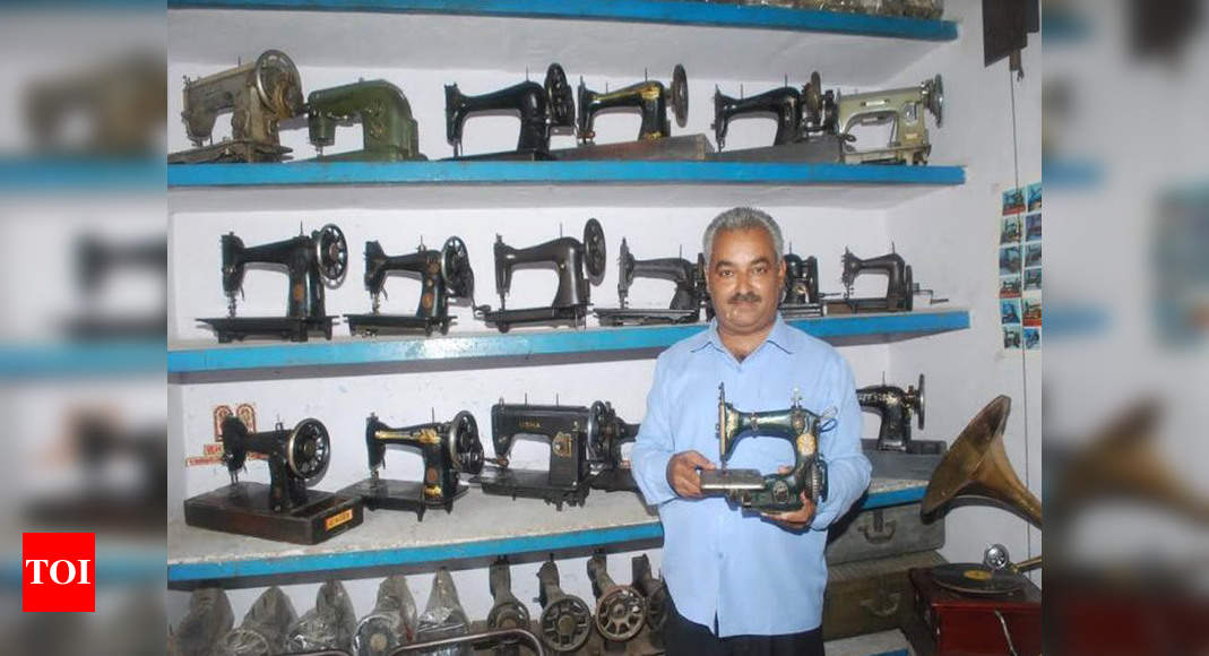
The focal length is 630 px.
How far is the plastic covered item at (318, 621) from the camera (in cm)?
228.3
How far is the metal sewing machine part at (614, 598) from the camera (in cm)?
230.9
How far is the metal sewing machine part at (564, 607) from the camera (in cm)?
227.0
